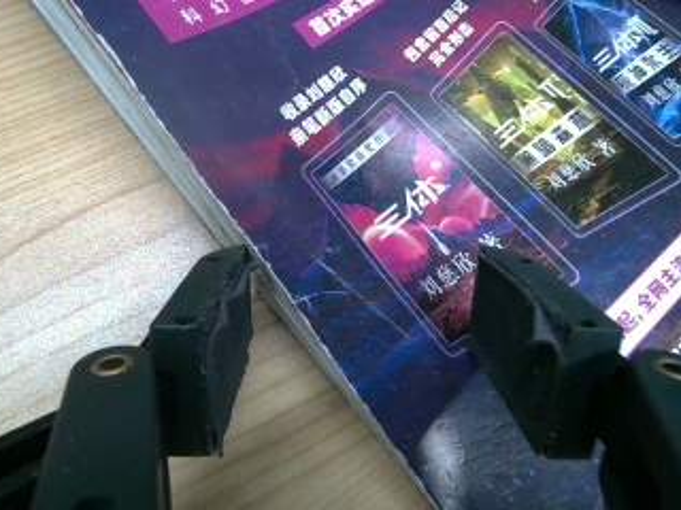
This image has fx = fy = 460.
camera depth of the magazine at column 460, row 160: 11.2 centimetres.
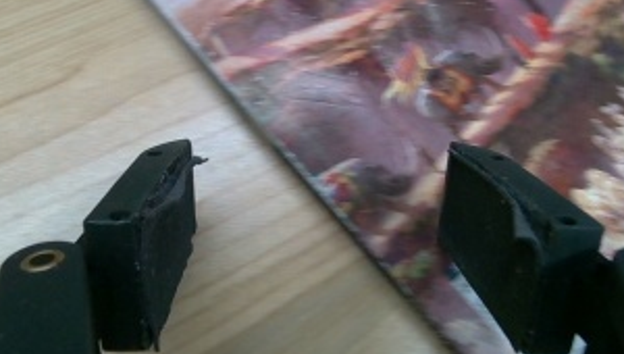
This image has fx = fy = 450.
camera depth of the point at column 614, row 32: 14.5 centimetres.
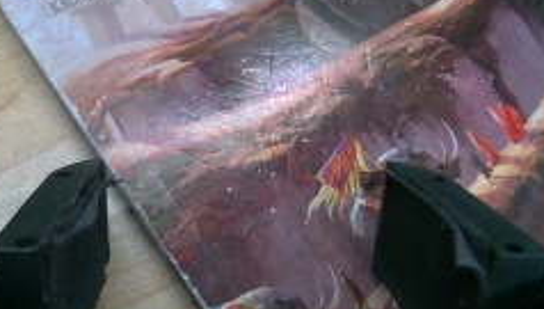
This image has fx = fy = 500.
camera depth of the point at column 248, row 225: 10.5 centimetres.
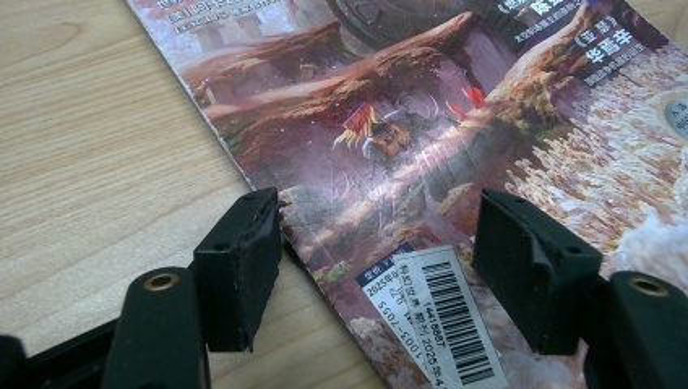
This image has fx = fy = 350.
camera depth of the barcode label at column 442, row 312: 8.8 centimetres.
